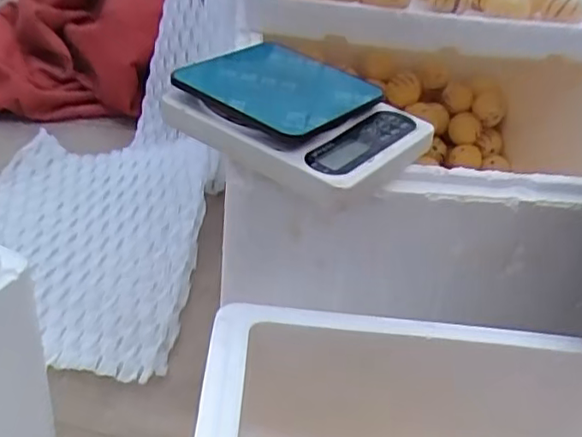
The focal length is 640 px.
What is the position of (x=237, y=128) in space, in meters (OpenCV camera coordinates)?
(-0.037, -0.063, 0.445)

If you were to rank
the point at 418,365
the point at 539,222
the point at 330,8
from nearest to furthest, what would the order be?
1. the point at 418,365
2. the point at 539,222
3. the point at 330,8

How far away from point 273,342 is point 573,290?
0.261 metres

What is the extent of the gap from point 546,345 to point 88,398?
17.04 inches

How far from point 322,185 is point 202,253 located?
1.449 feet

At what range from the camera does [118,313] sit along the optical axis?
72.4cm

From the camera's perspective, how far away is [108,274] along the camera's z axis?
0.758m

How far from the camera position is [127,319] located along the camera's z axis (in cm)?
71.5

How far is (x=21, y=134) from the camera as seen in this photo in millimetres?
946

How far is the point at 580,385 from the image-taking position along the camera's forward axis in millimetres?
439

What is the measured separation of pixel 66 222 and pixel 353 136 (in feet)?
1.677

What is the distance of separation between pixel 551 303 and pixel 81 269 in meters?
0.527

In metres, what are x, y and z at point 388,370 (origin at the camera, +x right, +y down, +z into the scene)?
(0.069, 0.107, 0.448)

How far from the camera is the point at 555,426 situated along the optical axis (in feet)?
1.509

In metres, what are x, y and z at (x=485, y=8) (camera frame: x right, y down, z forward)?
(0.260, -0.280, 0.843)

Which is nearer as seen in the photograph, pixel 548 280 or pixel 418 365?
pixel 418 365

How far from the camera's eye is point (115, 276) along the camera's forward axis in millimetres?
760

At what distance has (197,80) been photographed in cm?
44.6

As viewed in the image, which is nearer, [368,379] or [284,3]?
[368,379]

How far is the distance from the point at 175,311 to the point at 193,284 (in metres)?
0.050

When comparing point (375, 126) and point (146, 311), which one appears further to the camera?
point (146, 311)

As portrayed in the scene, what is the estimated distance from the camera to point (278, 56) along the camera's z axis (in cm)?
54.5

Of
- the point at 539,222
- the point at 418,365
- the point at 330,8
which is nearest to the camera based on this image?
the point at 418,365
